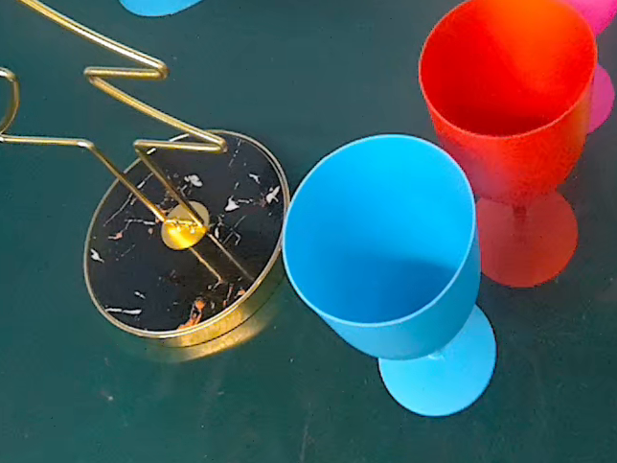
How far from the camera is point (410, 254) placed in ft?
1.12

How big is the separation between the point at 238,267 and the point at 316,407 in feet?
0.34

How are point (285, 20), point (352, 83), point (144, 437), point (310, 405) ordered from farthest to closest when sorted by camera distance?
point (285, 20) > point (352, 83) > point (144, 437) > point (310, 405)

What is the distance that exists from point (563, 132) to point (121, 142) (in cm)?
39.9

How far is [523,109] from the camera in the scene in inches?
13.68

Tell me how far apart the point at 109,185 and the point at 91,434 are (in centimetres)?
18.4

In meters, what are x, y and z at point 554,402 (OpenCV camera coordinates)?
(0.147, 0.094, 0.370)

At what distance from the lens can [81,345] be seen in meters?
0.49

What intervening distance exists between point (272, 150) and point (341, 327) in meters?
0.27

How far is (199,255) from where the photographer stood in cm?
47.2

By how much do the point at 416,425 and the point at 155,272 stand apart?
208 millimetres

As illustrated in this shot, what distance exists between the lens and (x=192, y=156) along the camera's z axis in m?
0.52

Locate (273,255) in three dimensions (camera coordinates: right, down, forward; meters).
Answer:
(-0.020, 0.014, 0.454)

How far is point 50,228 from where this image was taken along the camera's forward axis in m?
0.55

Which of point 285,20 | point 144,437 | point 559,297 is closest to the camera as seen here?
point 559,297

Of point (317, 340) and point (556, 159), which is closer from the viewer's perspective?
point (556, 159)

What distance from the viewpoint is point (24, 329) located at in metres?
0.52

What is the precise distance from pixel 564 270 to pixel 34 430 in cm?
36.7

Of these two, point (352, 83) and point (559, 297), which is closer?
point (559, 297)

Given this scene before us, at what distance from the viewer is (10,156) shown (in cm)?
60.1

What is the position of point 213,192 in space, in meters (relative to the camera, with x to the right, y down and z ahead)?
(-0.066, -0.029, 0.494)

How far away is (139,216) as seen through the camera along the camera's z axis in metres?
0.51
